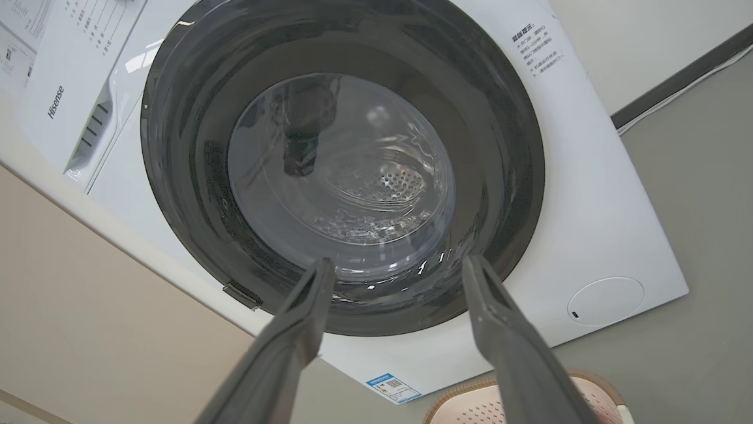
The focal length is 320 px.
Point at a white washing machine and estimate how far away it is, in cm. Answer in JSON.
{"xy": [297, 118], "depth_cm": 39.8}
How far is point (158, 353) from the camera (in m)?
1.314
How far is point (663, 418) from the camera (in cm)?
41.3
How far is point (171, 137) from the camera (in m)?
0.384
